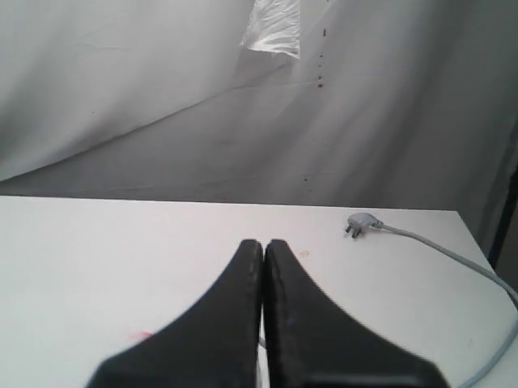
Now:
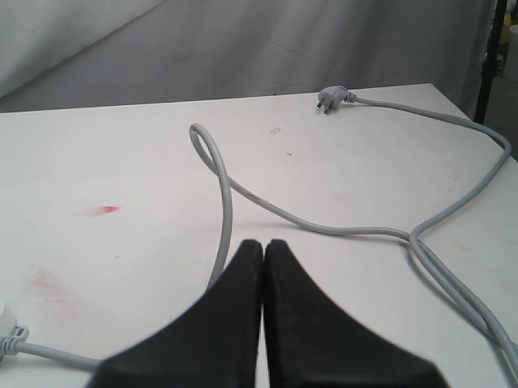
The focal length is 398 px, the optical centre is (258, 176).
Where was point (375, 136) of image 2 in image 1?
[398, 276]
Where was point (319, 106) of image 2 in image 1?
[347, 230]
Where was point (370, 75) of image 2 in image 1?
[399, 172]
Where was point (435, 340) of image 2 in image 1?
out of view
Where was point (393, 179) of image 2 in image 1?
[412, 337]
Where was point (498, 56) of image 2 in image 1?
out of view
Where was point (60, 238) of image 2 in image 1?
hidden
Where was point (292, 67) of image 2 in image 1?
[324, 159]
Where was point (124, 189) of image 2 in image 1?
[164, 314]
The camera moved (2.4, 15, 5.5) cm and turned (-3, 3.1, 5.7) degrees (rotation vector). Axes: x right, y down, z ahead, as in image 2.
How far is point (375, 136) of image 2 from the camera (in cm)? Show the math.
In image 1: (398, 276)
Lens distortion: small
Corrected for the turn = (398, 276) rotated by (3, -3.1, -5.7) degrees = (381, 240)
Disparity in y = 240 - 136 = 104 px
Pixels from centre = 240 - 176 = 64 px
Depth = (focal length · move down - pixels from centre · move ahead) / disparity = (398 · 15 - 64 · 5.5) / 104 = (5970 - 352) / 104 = 5618 / 104 = 54.0 cm
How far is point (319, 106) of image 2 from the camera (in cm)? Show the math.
In image 1: (347, 230)
Lens distortion: small
Corrected for the turn = (347, 230) rotated by (3, -3.1, -5.7) degrees = (328, 201)
Disparity in y = 201 - 106 = 95 px
Pixels from centre = 201 - 176 = 25 px
Depth = (focal length · move down - pixels from centre · move ahead) / disparity = (398 · 15 - 25 · 5.5) / 95 = (5970 - 137.5) / 95 = 5832.5 / 95 = 61.4 cm
